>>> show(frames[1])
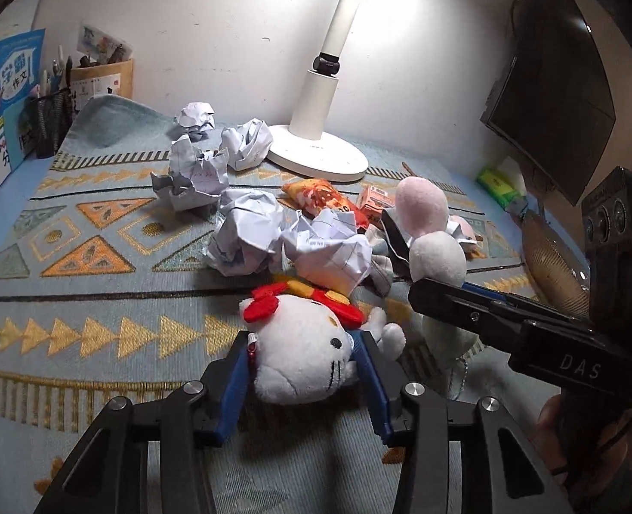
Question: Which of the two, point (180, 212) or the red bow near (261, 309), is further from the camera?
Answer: point (180, 212)

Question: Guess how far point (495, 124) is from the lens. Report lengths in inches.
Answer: 14.6

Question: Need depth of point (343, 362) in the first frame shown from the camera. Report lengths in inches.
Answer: 4.0

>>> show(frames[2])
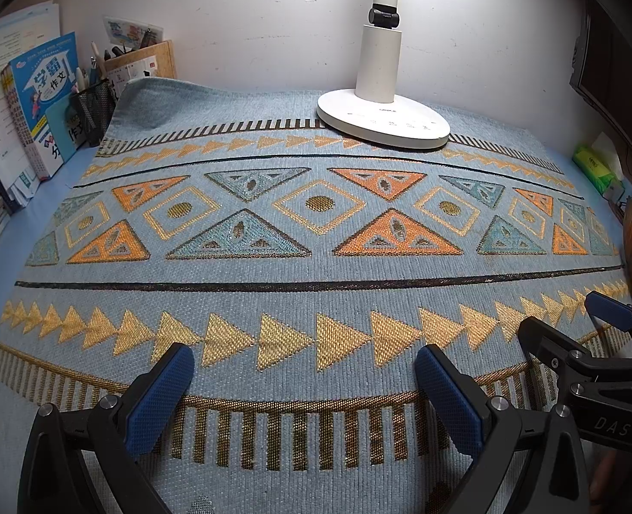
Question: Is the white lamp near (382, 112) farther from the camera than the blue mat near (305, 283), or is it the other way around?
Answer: white lamp

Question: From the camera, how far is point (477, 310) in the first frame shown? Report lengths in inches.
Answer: 3.9

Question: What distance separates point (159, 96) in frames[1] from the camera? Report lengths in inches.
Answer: 11.4

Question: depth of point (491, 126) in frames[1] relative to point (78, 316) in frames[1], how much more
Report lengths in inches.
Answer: 10.6

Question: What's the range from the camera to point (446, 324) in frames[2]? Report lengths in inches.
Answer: 4.8

